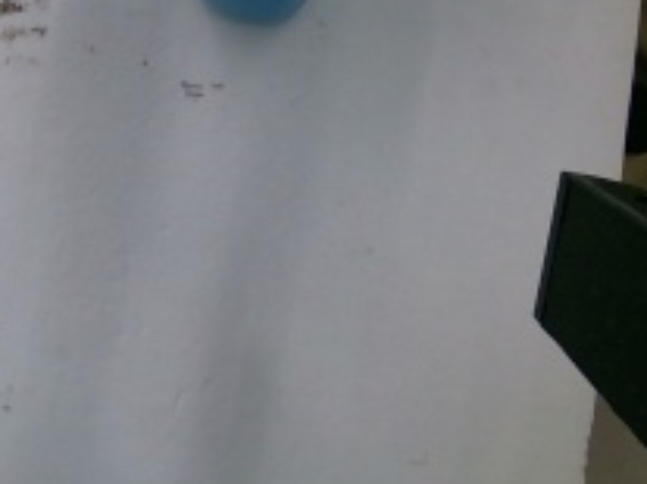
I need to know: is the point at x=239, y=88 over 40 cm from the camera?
no

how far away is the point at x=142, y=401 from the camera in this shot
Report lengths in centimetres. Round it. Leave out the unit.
26

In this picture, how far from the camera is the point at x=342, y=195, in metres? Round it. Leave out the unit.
0.26

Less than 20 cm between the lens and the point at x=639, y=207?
yes

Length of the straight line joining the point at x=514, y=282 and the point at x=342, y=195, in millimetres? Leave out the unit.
71

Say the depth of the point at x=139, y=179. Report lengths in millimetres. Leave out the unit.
253

